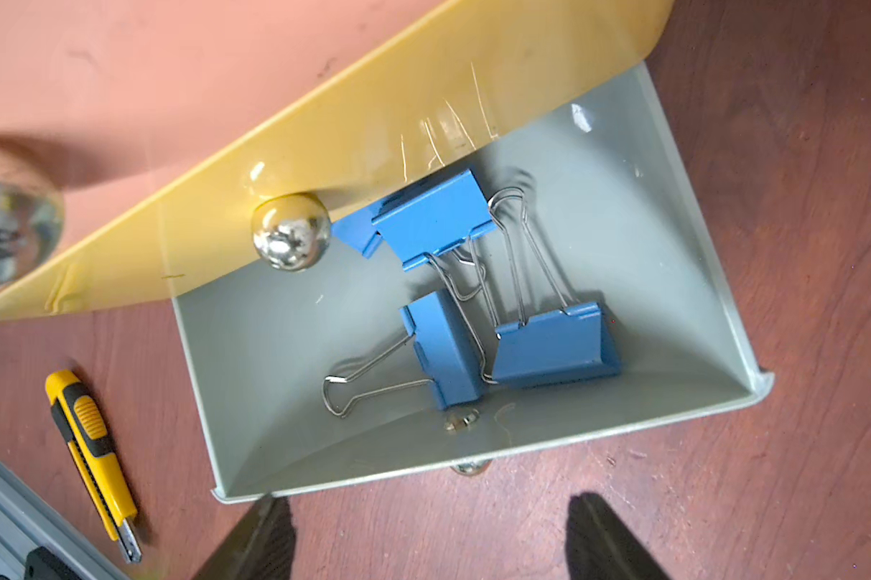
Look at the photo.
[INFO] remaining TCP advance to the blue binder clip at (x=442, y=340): 127mm
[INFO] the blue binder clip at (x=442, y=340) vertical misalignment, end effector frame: down 51mm
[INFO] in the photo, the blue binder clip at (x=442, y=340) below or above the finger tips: above
